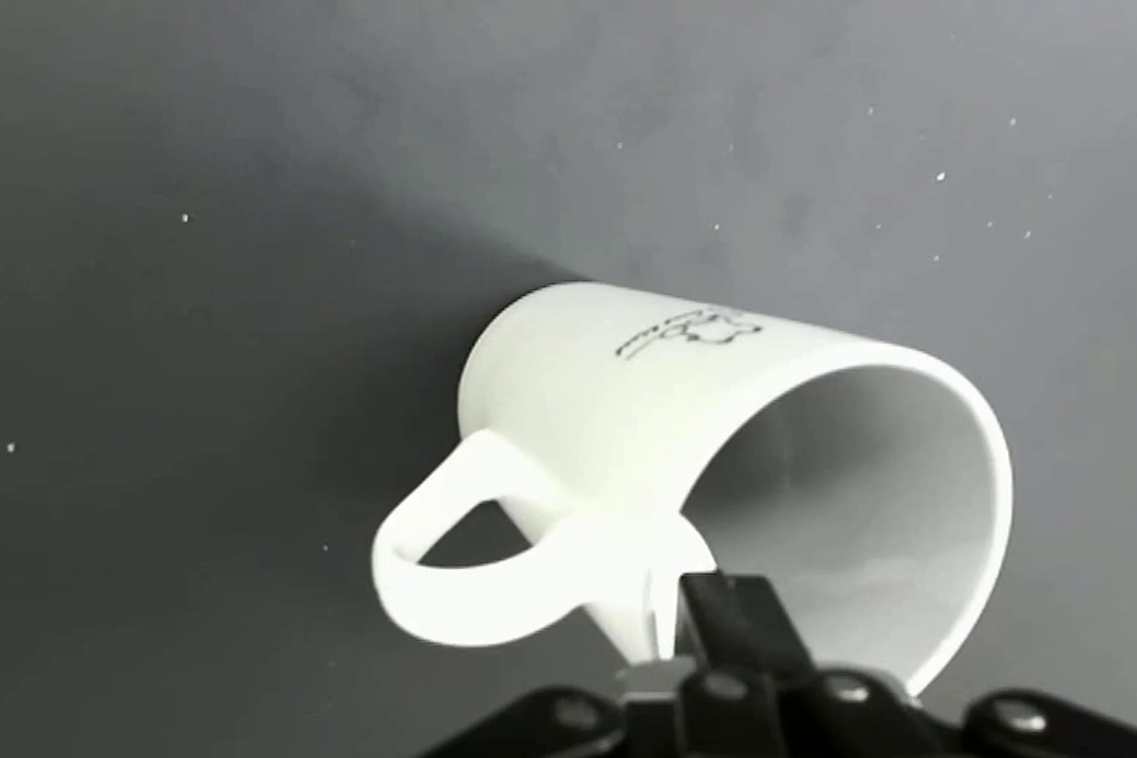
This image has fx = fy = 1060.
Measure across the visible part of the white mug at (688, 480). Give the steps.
Real size: about 12.5 cm
Endpoints: (447, 456), (1011, 514)
Apparent size = sqrt((1011 - 447)^2 + (514 - 456)^2) = 567 px
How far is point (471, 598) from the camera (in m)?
0.203
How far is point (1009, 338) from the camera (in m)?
0.372
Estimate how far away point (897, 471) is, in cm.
23.4
